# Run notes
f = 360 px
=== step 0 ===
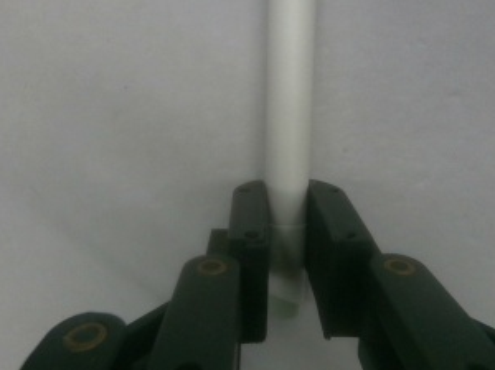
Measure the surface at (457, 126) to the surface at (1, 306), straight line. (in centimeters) Roughly 15.6 cm in a straight line.
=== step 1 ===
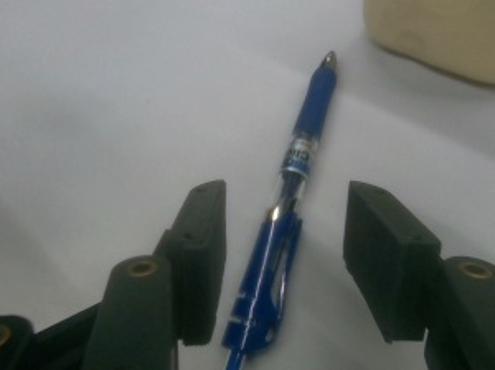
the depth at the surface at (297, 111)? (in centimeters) 16.5 cm or so.
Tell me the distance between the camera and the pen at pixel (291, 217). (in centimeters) Approximately 12.7 cm.
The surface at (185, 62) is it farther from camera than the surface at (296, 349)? yes
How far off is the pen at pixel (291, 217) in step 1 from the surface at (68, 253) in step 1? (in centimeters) roughly 9.1 cm
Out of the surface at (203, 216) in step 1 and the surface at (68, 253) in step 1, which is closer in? the surface at (203, 216) in step 1
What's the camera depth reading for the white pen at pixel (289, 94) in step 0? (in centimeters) About 8.3 cm.
